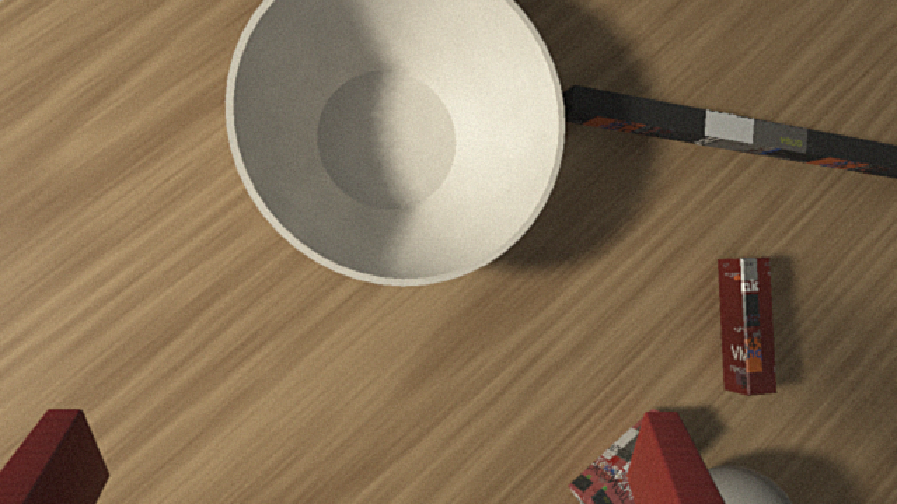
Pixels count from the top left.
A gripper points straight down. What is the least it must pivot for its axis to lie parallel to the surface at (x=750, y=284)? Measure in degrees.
around 88°
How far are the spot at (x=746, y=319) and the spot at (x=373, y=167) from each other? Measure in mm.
around 205 millimetres
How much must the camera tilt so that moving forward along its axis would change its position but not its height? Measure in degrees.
around 76°
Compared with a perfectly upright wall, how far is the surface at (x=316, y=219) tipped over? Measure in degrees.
around 35°
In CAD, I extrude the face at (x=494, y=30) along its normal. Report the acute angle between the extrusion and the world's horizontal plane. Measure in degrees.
around 30°
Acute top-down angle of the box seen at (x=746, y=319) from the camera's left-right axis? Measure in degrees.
around 88°
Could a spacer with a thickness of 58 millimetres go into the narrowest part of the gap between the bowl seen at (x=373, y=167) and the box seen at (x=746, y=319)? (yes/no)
yes
